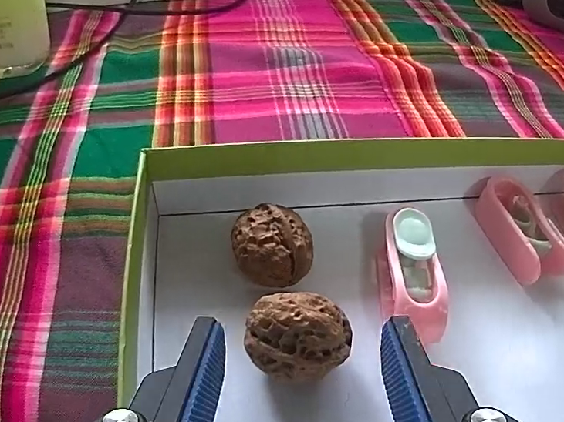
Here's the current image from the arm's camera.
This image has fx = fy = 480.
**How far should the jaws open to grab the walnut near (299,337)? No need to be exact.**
3 cm.

